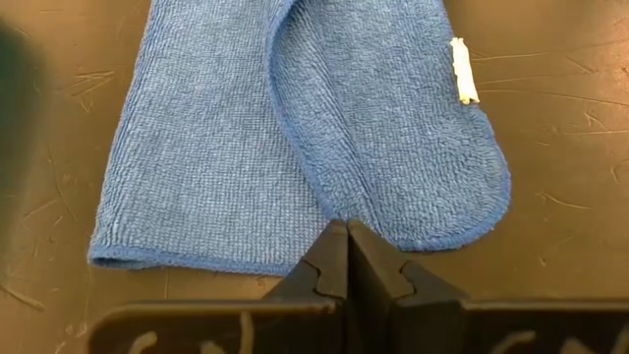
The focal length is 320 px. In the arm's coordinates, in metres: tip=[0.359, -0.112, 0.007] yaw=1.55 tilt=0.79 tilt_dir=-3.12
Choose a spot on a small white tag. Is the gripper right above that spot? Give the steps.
Small white tag: at (462, 71)
Where the gripper would land: (345, 242)
Offset right in the picture ≈ 0.054 m
Offset up in the picture ≈ 0.073 m
Picture right, in the arm's axes = (cos(yaw), sin(yaw)) = (cos(1.55), sin(1.55)) = (0.021, 1.000)
Picture up, in the arm's axes = (-sin(yaw), cos(yaw)) = (-1.000, 0.021)
Move = offset right × picture right + offset up × picture up = 0.054 × (0.021, 1.000) + 0.073 × (-1.000, 0.021) = (-0.072, 0.056) m
Goal = tip + move = (0.359, -0.112) + (-0.072, 0.056) = (0.287, -0.056) m
Distance to move = √((-0.072)² + 0.056²) = 0.091 m
Lined up (within 0.02 m)? 0.091 ≥ 0.02, so no
